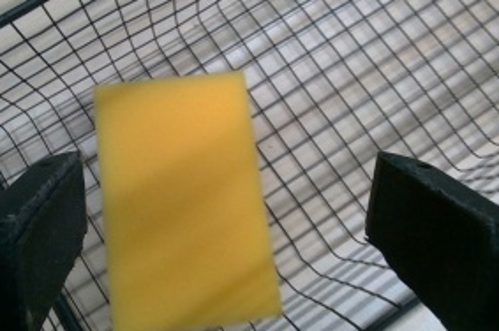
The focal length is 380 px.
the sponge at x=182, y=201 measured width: 6.6 centimeters
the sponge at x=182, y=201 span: 10.5 centimeters
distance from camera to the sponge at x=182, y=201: 16.0 centimeters
